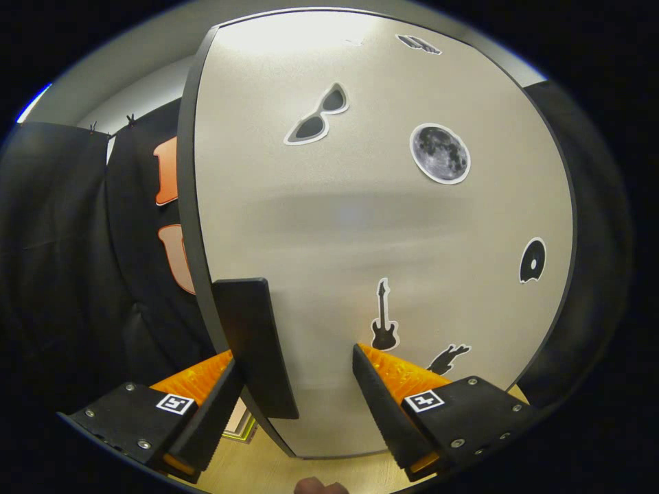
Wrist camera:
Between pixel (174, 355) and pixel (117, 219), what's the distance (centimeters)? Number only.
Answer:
66.2
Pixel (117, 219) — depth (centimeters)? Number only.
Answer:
55.5
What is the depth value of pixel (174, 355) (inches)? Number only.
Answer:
25.3
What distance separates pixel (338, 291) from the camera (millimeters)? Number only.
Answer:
133
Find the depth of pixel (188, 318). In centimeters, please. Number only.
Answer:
64.9
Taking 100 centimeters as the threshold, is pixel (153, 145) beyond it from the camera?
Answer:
No
